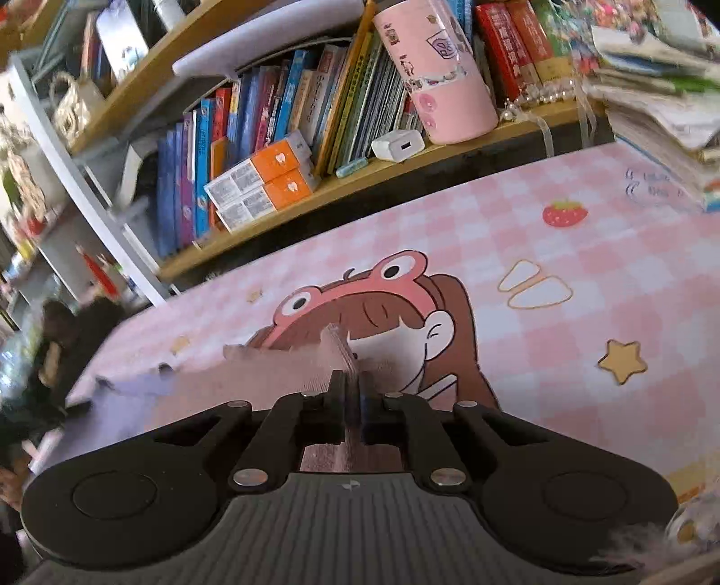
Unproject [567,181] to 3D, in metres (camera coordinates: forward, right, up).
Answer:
(0.242, 0.197, 0.106)

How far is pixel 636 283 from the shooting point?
0.451 feet

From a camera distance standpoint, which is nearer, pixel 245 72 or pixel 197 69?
pixel 197 69

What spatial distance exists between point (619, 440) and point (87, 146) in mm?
714

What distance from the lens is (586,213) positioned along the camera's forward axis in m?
0.200

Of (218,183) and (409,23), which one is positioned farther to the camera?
(218,183)

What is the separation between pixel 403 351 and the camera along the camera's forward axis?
19.6 centimetres

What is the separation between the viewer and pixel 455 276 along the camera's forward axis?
225 mm

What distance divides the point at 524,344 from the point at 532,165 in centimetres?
23.6

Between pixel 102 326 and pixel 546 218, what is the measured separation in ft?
2.654

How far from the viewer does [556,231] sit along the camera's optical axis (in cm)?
20.4

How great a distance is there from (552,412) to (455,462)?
91 mm

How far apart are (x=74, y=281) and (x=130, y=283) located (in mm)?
298

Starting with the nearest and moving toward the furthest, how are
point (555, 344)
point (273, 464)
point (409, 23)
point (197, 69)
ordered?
point (273, 464) → point (555, 344) → point (409, 23) → point (197, 69)

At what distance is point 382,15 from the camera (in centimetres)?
24.7

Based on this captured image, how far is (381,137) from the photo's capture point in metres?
0.366

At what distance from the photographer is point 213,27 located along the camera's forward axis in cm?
30.3

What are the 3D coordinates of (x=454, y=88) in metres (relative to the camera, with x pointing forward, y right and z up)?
(0.277, 0.106, 0.211)

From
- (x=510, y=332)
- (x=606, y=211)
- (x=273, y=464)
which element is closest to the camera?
(x=273, y=464)

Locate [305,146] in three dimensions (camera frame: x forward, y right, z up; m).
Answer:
(0.407, -0.056, 0.201)

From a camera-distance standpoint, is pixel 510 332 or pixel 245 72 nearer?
pixel 510 332

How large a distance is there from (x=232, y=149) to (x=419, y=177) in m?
0.272

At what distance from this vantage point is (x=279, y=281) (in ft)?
1.156
